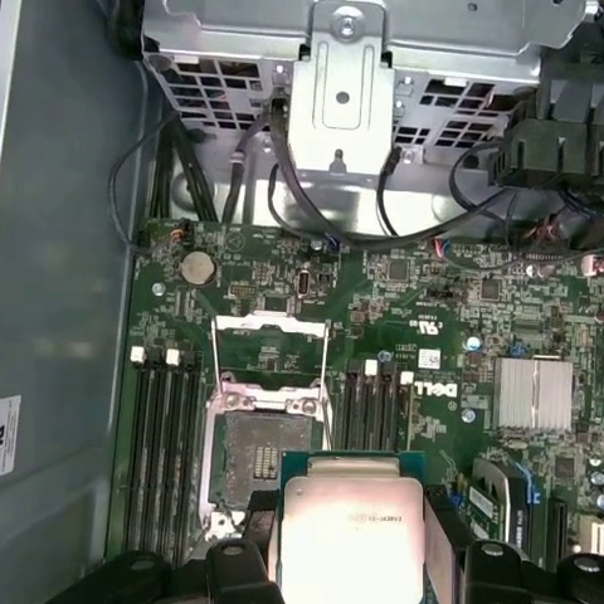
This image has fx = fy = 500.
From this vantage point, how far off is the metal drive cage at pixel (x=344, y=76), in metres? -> Roughly 0.235 m from the viewpoint.
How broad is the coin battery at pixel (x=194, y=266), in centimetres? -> Best guess: 2.2 cm.
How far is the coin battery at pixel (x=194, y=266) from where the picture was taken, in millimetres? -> Looks like 302 mm.
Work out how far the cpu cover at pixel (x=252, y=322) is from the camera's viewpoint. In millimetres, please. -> The depth is 304 mm.
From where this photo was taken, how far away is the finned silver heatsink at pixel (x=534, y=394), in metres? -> Maybe 0.298 m.
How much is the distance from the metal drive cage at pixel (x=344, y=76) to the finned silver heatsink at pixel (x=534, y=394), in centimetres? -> approx 20.9 cm
